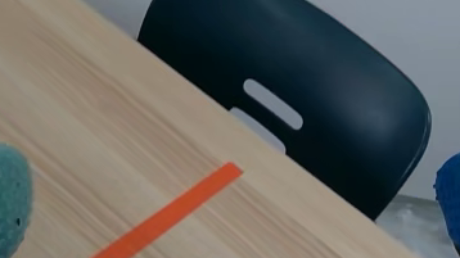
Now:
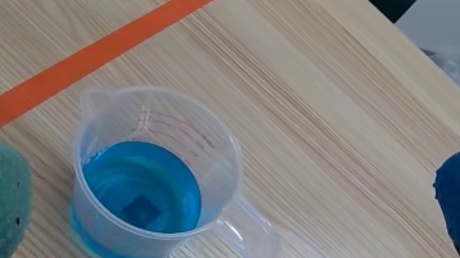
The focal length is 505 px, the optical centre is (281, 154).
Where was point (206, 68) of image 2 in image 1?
out of view
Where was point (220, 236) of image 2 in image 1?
out of view
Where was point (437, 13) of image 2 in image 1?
[440, 165]
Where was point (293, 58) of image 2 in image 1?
out of view
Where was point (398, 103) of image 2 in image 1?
out of view
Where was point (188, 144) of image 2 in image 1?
out of view
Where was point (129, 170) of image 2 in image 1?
out of view
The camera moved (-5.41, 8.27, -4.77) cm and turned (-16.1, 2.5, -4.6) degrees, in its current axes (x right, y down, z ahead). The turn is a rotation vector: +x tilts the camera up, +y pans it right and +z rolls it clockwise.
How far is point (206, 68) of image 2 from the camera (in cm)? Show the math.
Match in image 1: out of view, so can't triangulate
Depth by eye ≈ 43.4 cm
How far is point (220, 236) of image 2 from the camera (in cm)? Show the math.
Match in image 1: out of view, so can't triangulate
Depth by eye ≈ 36.7 cm
